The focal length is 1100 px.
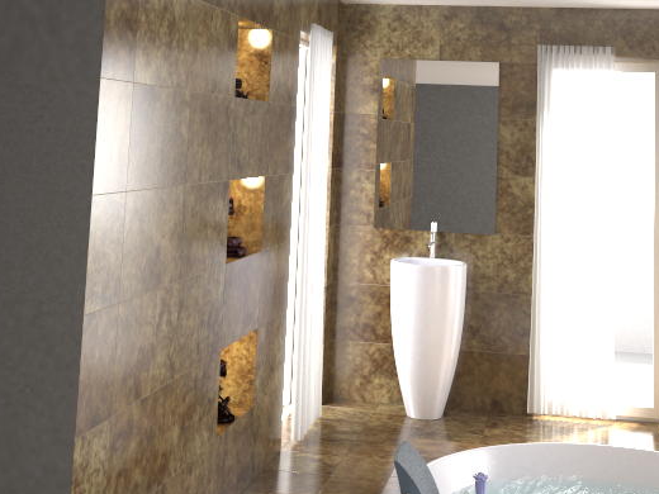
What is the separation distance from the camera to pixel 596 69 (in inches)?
265

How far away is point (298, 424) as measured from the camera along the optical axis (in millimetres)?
6197

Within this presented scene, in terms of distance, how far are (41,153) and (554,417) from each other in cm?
443

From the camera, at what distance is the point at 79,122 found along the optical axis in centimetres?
339

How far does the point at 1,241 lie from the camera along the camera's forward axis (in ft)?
11.4

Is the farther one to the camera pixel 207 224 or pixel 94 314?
pixel 207 224

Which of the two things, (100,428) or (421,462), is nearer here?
(100,428)

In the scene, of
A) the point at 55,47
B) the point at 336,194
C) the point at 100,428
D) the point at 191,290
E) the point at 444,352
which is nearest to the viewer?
the point at 55,47

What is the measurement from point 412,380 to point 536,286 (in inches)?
37.3

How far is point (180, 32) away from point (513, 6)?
335cm

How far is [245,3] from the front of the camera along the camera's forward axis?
15.8 ft

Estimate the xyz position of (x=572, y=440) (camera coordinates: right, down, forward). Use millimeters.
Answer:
(1362, 1049, 6523)

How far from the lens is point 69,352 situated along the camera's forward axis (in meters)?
3.46

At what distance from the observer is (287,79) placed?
566cm

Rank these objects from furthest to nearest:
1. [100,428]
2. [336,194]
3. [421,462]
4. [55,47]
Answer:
[336,194] → [421,462] → [100,428] → [55,47]

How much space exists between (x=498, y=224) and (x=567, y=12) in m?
1.40

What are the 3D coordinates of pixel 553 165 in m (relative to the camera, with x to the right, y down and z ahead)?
(1.38, -0.50, 6.81)

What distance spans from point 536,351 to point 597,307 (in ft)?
1.49

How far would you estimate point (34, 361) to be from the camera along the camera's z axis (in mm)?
3481

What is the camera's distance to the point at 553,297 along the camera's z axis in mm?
6888

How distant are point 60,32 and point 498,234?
409cm

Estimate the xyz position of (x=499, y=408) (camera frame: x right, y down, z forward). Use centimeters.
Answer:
(104, 95, 706)

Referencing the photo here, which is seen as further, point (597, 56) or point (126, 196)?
point (597, 56)
